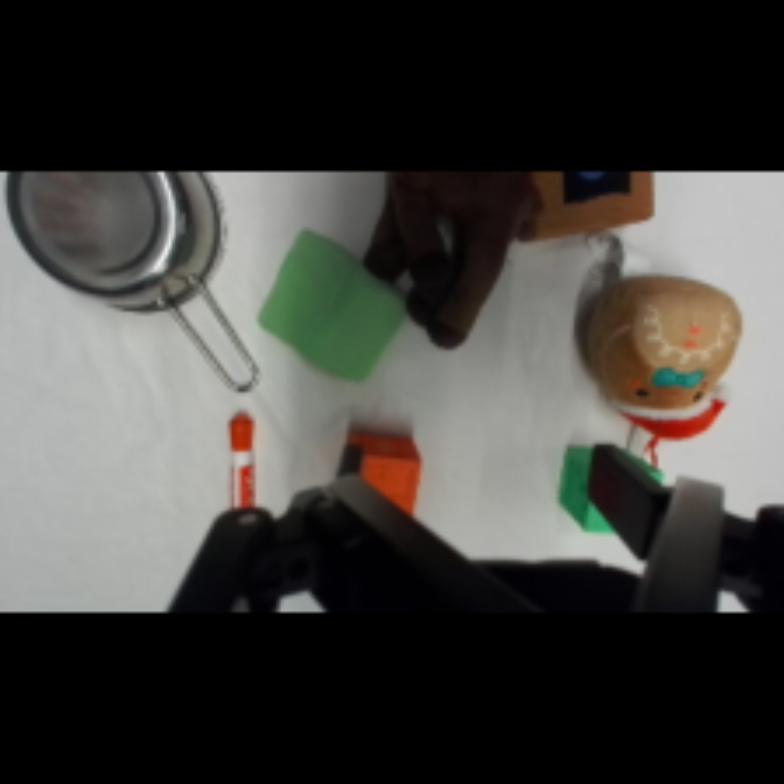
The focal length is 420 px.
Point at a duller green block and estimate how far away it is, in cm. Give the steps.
Position in the image: (323, 302)
Edges: (279, 276), (387, 341)
Span in the image = sqrt((387 - 279)**2 + (341 - 276)**2) = 126 px
Real span ~ 9.5 cm
Distance = focal length * real span / span in the image = 420 * 9.5 / 126 = 31.7 cm
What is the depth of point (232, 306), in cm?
33.1
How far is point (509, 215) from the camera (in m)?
0.278
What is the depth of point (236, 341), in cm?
33.6
